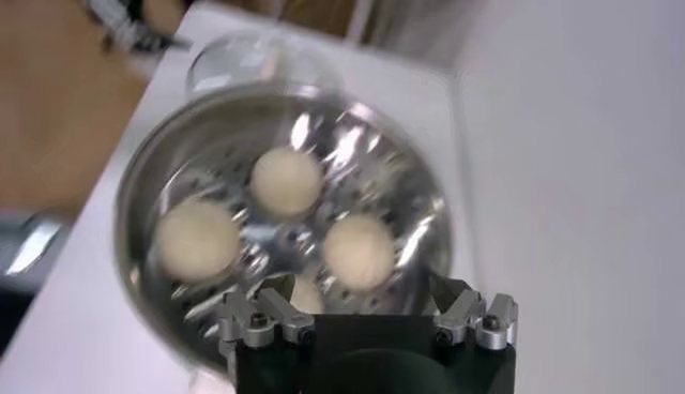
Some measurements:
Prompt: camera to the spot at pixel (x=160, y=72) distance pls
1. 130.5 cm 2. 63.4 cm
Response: 2.

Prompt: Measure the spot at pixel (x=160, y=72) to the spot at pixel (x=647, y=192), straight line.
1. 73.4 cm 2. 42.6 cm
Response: 1.

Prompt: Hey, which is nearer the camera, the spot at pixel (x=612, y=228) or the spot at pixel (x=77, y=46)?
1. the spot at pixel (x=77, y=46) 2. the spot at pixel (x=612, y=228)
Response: 2.

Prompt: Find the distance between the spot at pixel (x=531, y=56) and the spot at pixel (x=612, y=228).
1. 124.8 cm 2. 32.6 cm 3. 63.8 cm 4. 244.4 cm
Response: 2.

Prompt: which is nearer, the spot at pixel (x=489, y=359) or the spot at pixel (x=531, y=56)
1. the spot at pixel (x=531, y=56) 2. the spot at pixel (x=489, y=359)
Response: 2.

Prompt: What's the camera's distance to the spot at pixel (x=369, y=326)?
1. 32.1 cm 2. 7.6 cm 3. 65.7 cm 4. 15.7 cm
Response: 4.

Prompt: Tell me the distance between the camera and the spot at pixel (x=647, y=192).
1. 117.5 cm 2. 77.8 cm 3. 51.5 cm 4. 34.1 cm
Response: 4.

